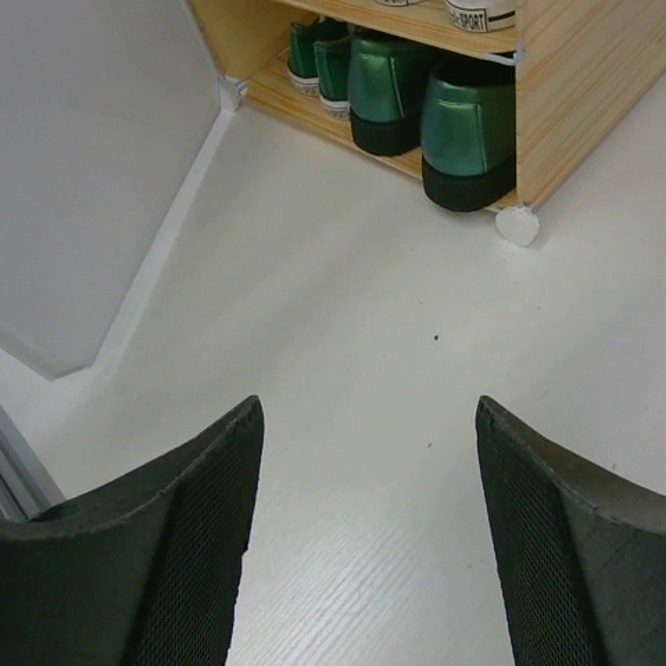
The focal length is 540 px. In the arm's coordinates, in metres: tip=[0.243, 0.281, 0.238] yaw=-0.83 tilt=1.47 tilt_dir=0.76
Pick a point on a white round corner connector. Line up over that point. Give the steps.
White round corner connector: pixel (518, 222)
Spot straight below the gripper: (446, 573)
Offset right in the picture ≈ 0.082 m
Offset up in the picture ≈ 0.254 m
Picture right, in the arm's axes = (cos(yaw), sin(yaw)) = (cos(-0.83), sin(-0.83)) = (0.675, -0.738)
Picture up, in the arm's axes = (-sin(yaw), cos(yaw)) = (0.738, 0.675)
Move = offset right × picture right + offset up × picture up = 0.082 × (0.675, -0.738) + 0.254 × (0.738, 0.675) = (0.243, 0.111) m
Target = tip + move = (0.243, 0.281) + (0.243, 0.111) = (0.486, 0.392) m
Length of the move = √(0.243² + 0.111²) = 0.267 m
Already lined up (within 0.02 m)? 0.267 ≥ 0.02, so no
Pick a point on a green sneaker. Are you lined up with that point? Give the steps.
Green sneaker: pixel (468, 125)
Spot straight below the gripper: (446, 573)
Offset right in the picture ≈ 0.051 m
Offset up in the picture ≈ 0.292 m
Picture right, in the arm's axes = (cos(yaw), sin(yaw)) = (cos(-0.83), sin(-0.83)) = (0.675, -0.738)
Picture up, in the arm's axes = (-sin(yaw), cos(yaw)) = (0.738, 0.675)
Move = offset right × picture right + offset up × picture up = 0.051 × (0.675, -0.738) + 0.292 × (0.738, 0.675) = (0.250, 0.159) m
Target = tip + move = (0.243, 0.281) + (0.250, 0.159) = (0.493, 0.440) m
Length of the move = √(0.250² + 0.159²) = 0.296 m
Lined up (within 0.02 m)? 0.296 ≥ 0.02, so no
